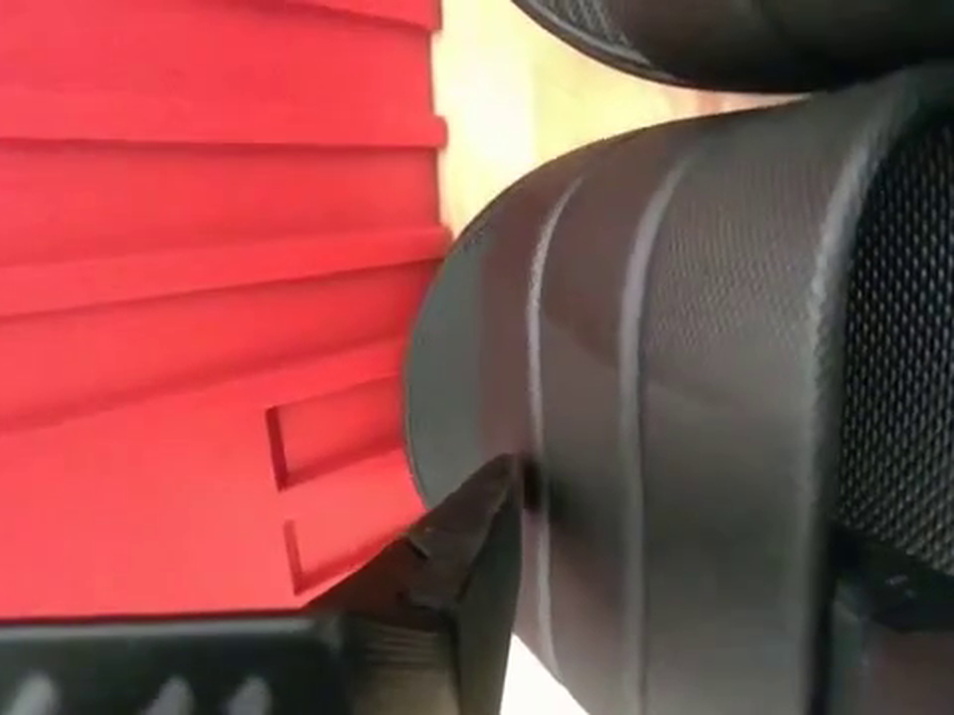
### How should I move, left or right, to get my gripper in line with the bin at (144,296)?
For the bin at (144,296), it's left.

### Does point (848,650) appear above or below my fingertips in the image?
Point (848,650) appears below the fingertips in the image.

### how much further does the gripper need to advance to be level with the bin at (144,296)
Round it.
Estimated 3 cm.

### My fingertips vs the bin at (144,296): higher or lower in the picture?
The fingertips are lower in the picture.

